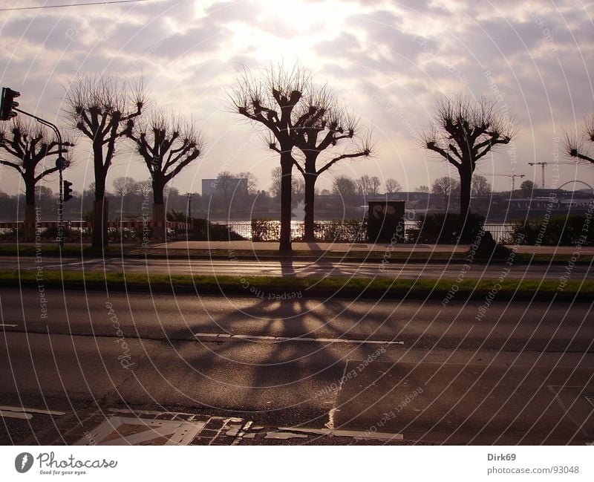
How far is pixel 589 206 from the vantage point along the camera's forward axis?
106ft

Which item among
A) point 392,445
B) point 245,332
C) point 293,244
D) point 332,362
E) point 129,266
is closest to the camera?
point 392,445

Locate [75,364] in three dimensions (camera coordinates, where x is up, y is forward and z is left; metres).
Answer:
(-1.64, 7.31, 2.94)

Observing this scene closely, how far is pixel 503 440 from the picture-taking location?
493 centimetres

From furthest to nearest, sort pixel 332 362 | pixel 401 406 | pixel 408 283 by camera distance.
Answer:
pixel 408 283 > pixel 332 362 > pixel 401 406

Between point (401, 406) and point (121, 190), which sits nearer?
point (401, 406)

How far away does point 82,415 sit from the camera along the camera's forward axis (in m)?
5.48

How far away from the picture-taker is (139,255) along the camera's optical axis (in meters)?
26.2

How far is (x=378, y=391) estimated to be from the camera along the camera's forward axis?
6.29 metres

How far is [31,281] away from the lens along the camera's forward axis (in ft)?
46.4

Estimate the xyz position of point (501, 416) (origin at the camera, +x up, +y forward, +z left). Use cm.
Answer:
(-175, 551, -205)

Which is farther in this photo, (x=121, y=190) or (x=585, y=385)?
(x=121, y=190)

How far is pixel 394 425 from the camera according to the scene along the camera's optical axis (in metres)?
5.30

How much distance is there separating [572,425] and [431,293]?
7.18 m

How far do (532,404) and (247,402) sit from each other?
3042mm

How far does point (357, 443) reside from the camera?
487cm

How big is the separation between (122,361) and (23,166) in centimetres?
3712

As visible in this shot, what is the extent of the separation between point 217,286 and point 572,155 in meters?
24.5

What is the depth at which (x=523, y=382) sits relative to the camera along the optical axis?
21.7ft

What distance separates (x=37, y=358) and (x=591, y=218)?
1172 inches

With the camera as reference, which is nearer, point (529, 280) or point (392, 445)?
point (392, 445)

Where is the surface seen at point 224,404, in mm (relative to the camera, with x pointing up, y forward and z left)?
(-1747, 5887, 774)

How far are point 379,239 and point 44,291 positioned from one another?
22.0 meters
